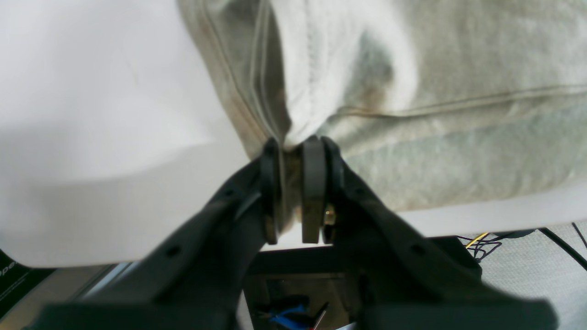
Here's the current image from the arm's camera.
Report the depth value at point 214,175. Answer in cm.
Answer: about 15.7 centimetres
How much farther from the viewer is point 302,292 than point 191,95 (cm)?
Answer: about 36.9 centimetres
How far into the scene is point 153,151, counting from the camera (cm)?
Answer: about 15.7 centimetres
Do you think point 118,74 or point 119,235 is closer to the camera?
Answer: point 118,74
From this vantage point, how far off is point 290,165 (cm)?
Answer: about 11.0 centimetres
Between point 119,235 and point 153,151, how far is it (cm)?
Answer: about 7.8 centimetres
How far do you reckon point 191,95 is from point 118,74 (cm)?
Answer: about 4.5 centimetres
